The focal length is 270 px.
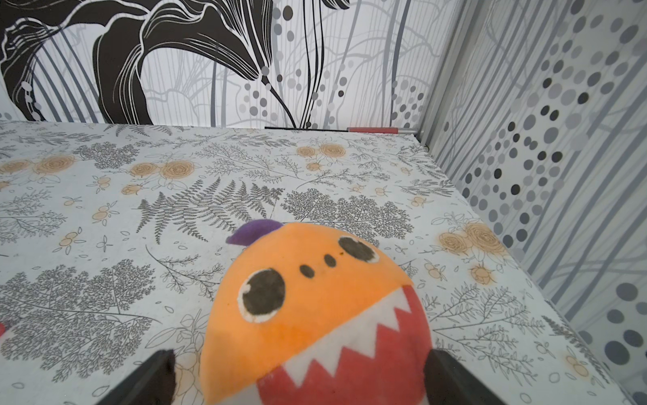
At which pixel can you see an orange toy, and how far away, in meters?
(294,303), 0.111 meters

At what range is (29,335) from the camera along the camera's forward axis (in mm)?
169

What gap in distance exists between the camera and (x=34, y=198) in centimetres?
26.5

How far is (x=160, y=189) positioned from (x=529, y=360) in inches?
14.67

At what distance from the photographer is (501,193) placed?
1.239ft

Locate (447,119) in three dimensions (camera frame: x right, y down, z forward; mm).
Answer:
(209, -130, 489)

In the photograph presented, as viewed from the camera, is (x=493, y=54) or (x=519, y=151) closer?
(x=519, y=151)

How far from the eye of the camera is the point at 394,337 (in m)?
0.109

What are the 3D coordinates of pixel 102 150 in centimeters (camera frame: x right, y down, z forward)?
(-30.6, -6.6, 35.2)

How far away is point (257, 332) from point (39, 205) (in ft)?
1.026

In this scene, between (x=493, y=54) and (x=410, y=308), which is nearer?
(x=410, y=308)

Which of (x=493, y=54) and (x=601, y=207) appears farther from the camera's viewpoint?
(x=493, y=54)

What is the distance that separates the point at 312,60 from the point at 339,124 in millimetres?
110

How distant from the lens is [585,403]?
0.191 m

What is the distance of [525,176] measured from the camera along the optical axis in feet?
1.142

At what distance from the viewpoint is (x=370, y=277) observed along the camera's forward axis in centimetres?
12.4

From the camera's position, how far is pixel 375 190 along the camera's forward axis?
0.347 meters

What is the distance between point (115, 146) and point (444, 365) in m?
0.452
